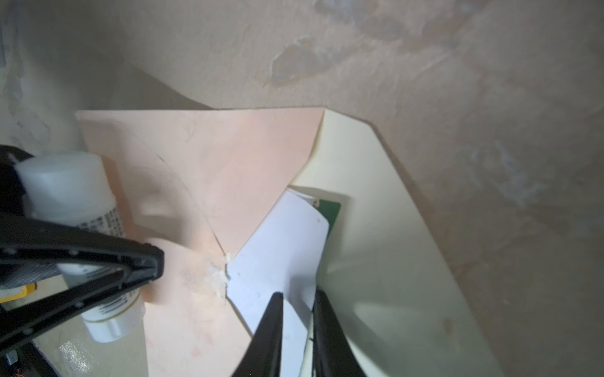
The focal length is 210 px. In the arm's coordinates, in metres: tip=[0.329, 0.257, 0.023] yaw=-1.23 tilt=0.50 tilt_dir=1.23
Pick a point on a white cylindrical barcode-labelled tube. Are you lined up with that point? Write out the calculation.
White cylindrical barcode-labelled tube: at (64, 179)
Spot straight below the gripper: (298, 303)
Error right in the image ≈ -0.087 m
Error up in the image ≈ 0.054 m
Image right, in the arm's axes = (cos(yaw), sin(yaw)) = (cos(-1.23), sin(-1.23)) = (0.334, -0.942)
Image up, in the arm's axes = (-sin(yaw), cos(yaw)) = (0.942, 0.334)
Move = error right × image right + error up × image up = -0.087 × (0.334, -0.942) + 0.054 × (0.942, 0.334) = (0.022, 0.100) m
Goal = tip + move = (0.329, 0.257) + (0.022, 0.100) = (0.351, 0.357) m
Length of the move = √(0.022² + 0.100²) = 0.102 m
Lined up (within 0.02 m)? 0.102 ≥ 0.02, so no
